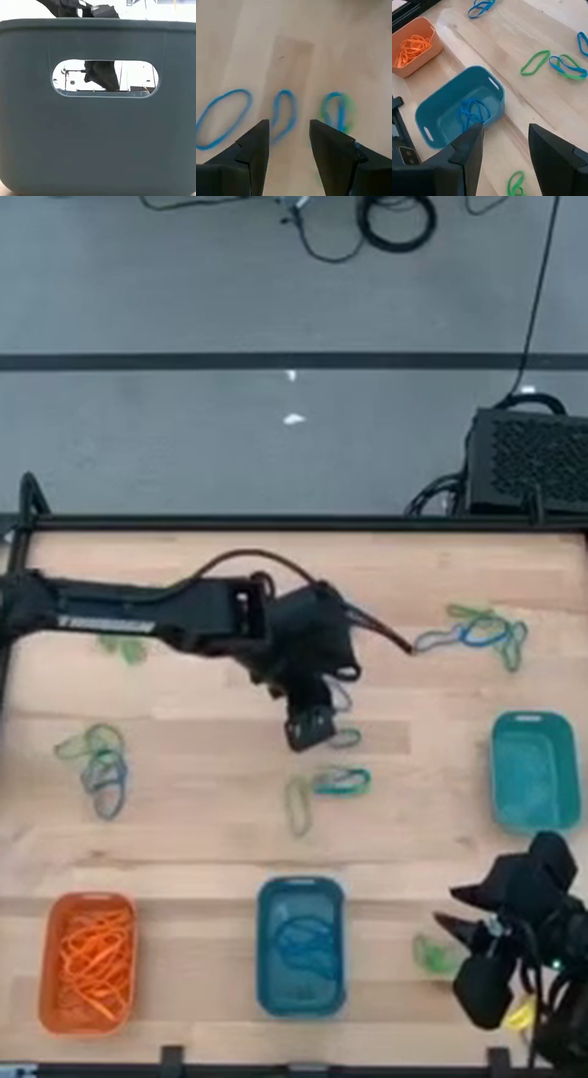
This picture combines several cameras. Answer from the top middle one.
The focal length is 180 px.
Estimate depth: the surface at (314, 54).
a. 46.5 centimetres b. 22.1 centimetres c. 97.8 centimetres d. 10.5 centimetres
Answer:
b.
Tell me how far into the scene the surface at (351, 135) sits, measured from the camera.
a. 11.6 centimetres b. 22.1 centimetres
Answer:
b.
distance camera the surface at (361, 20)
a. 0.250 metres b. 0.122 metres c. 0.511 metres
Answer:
a.
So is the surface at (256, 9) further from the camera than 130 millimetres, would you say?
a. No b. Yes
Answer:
b.
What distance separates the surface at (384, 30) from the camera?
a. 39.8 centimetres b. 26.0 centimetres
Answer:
b.
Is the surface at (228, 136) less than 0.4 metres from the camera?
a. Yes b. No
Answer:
a.
